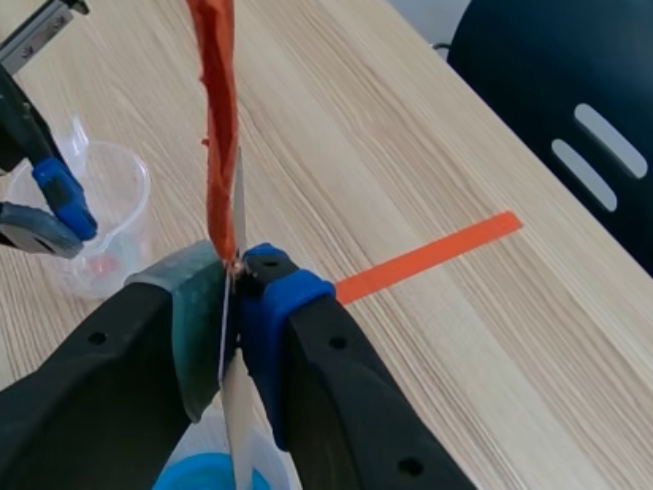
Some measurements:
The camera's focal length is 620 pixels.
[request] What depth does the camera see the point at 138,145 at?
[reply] Its depth is about 22.0 inches.
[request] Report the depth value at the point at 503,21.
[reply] I'd estimate 27.5 inches.
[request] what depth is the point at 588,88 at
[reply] 25.7 inches.
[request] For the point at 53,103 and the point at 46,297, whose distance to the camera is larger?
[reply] The point at 53,103 is further.
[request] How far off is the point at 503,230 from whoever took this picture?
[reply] The camera is 21.2 inches from the point at 503,230.
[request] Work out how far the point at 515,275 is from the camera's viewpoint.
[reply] Depth: 20.2 inches.
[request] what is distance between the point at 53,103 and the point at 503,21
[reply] The distance is about 19.1 inches.
